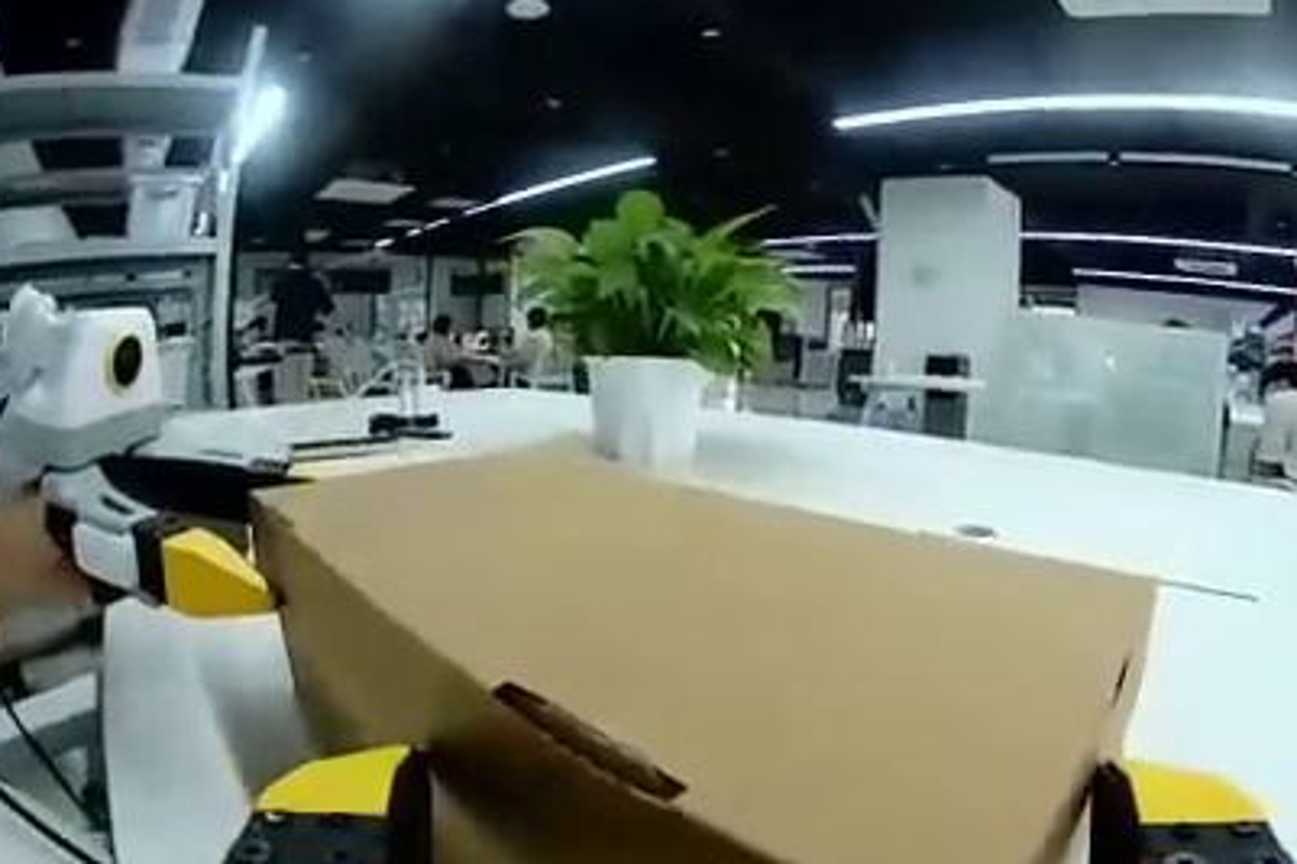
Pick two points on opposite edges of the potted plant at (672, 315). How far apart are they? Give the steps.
Physical size: about 27.1 cm
Endpoints: (584, 357), (780, 265)
Apparent size = sqrt((780 - 584)^2 + (357 - 265)^2) = 217 px
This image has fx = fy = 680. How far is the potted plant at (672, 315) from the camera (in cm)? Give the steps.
Depth = focal length * physical size / apparent size = 680 * 27.1 / 217 = 84.9 cm
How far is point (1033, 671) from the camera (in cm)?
11.0
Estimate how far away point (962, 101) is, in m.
3.537
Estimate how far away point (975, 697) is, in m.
0.102
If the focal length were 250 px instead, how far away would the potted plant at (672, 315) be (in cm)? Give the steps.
Depth = focal length * physical size / apparent size = 250 * 27.1 / 217 = 31.2 cm
